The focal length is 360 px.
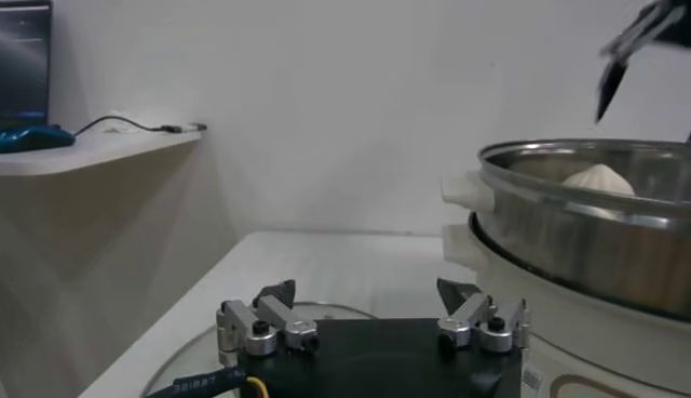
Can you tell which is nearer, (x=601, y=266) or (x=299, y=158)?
(x=601, y=266)

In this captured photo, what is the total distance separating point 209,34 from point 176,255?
1.561ft

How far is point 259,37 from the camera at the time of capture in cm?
64.1

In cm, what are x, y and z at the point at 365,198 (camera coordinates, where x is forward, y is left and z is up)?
(70.4, -3.3, 0.8)

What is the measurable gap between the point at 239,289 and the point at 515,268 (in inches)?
15.45

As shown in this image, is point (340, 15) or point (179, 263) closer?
point (340, 15)

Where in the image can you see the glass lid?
(206,353)

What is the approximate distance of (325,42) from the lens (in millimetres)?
628

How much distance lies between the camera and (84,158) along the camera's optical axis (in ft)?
1.473

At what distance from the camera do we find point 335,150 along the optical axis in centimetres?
68.4

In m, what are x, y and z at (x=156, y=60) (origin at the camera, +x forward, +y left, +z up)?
(0.680, 0.373, 0.274)

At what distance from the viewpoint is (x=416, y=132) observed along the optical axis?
65.2 centimetres

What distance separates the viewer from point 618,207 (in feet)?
0.712

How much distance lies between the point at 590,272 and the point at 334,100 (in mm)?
516

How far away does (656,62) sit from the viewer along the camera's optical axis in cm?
56.3

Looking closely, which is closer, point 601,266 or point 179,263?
point 601,266

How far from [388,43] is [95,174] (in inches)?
26.45

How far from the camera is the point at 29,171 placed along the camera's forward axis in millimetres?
401
